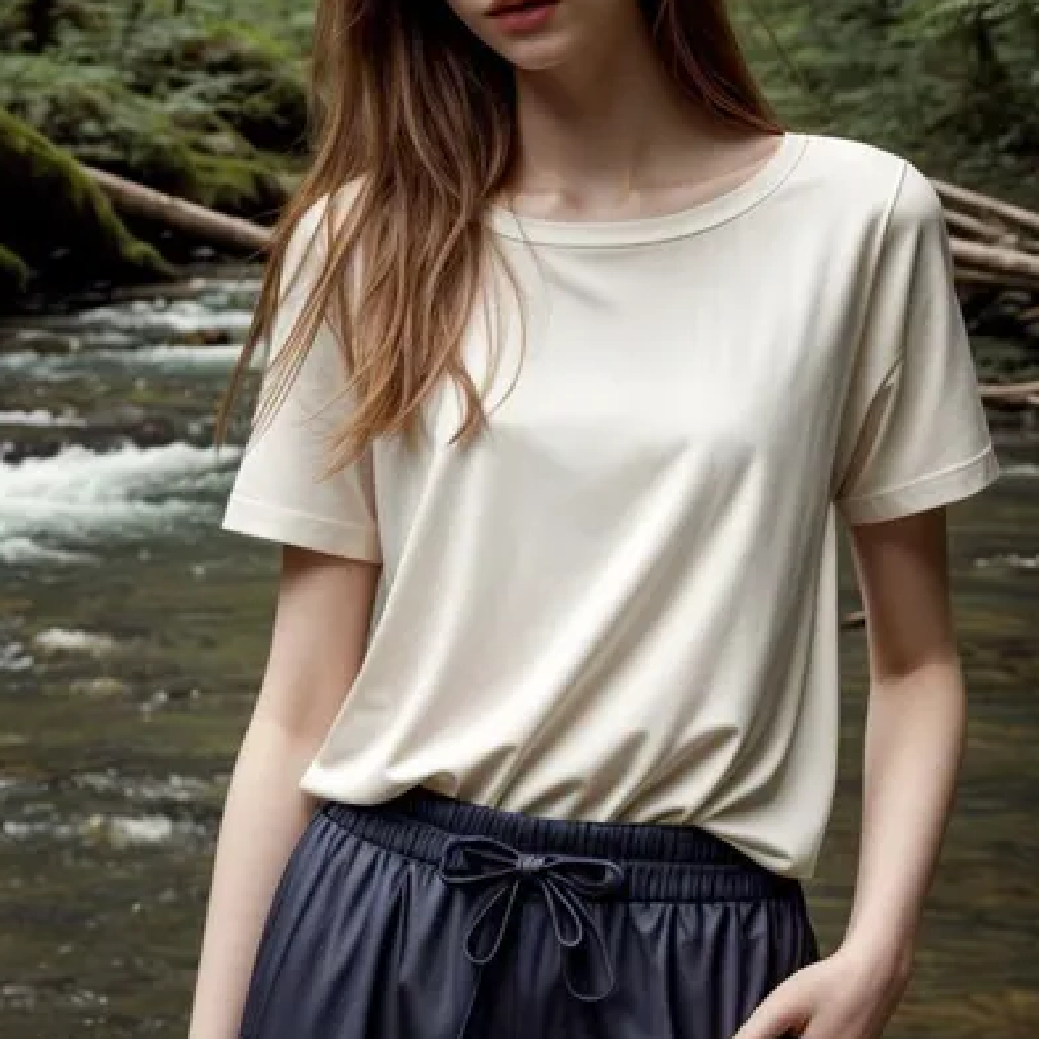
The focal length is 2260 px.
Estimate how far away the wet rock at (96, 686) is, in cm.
803.1
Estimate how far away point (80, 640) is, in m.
8.648
